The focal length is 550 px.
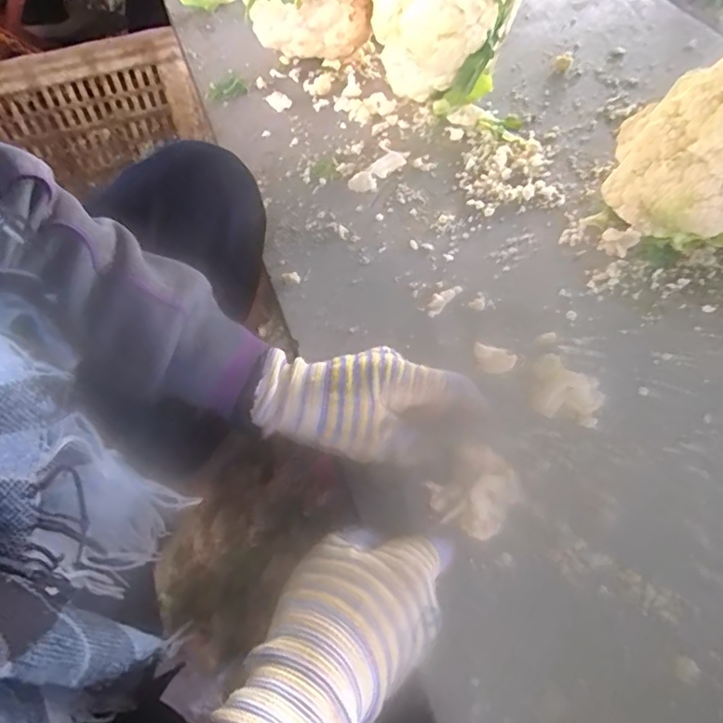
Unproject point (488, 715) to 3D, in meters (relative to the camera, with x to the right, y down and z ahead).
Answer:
(0.061, 0.175, 0.291)

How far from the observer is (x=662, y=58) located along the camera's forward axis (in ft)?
2.031

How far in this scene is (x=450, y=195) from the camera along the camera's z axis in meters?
0.500

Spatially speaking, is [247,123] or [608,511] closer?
[608,511]

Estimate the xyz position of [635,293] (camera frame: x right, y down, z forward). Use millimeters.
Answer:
(209, -54, 440)

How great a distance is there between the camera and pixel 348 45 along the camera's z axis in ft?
1.875

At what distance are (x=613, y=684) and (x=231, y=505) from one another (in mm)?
429

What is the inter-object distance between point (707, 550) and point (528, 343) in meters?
0.160

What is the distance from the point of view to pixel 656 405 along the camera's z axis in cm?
38.8

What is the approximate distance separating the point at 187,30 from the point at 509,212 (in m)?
0.483

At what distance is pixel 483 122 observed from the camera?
540 millimetres

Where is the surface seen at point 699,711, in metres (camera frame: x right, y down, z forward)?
(0.166, 0.172, 0.299)

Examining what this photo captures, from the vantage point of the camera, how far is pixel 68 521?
0.178 metres

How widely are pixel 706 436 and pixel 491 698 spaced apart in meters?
0.214

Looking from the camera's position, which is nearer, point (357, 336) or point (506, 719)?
point (506, 719)

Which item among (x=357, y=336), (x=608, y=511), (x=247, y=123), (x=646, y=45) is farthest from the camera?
(x=646, y=45)

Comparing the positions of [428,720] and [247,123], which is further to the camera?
[247,123]

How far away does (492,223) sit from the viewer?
0.480 meters

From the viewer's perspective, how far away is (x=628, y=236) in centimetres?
46.4

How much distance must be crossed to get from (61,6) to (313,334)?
1.325m

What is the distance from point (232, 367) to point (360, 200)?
0.796ft

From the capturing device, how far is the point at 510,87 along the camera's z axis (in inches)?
23.03

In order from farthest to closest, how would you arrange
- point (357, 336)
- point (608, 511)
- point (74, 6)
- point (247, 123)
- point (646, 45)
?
point (74, 6), point (646, 45), point (247, 123), point (357, 336), point (608, 511)
